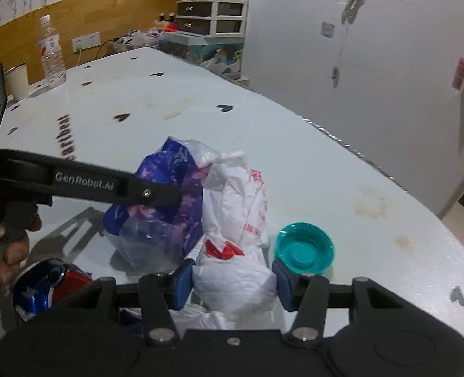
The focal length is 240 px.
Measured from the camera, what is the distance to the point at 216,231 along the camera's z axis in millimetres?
139

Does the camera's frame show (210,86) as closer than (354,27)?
Yes

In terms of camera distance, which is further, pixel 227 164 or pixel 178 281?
pixel 227 164

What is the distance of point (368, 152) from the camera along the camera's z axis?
0.81 metres

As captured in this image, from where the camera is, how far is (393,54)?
1.864 feet

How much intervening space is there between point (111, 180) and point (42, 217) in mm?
160

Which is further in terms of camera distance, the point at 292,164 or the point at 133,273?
the point at 292,164

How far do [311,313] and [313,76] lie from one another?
1003 mm

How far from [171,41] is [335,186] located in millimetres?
1172

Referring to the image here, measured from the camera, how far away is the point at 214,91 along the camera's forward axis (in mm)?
444

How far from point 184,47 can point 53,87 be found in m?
0.67

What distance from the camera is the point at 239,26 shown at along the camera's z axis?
1.03m

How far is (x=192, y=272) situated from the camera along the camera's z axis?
0.12 meters

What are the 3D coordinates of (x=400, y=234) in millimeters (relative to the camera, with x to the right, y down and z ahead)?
(184, 48, 216)

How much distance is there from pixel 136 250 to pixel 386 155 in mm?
871

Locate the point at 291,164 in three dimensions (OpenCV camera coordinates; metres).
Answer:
(0.073, -0.031, 0.291)

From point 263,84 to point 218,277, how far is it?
117.0 cm

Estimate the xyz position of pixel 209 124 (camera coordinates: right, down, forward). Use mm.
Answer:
(-34, -95, 350)

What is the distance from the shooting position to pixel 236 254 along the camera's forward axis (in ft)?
0.42

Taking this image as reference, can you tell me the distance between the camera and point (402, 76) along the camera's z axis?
579 millimetres

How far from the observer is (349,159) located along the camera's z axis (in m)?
0.31

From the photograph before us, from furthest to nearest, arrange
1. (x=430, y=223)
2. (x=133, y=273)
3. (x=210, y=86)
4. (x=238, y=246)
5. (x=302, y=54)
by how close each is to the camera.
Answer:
1. (x=302, y=54)
2. (x=210, y=86)
3. (x=430, y=223)
4. (x=133, y=273)
5. (x=238, y=246)

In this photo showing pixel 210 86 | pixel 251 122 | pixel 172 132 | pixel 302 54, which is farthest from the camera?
pixel 302 54
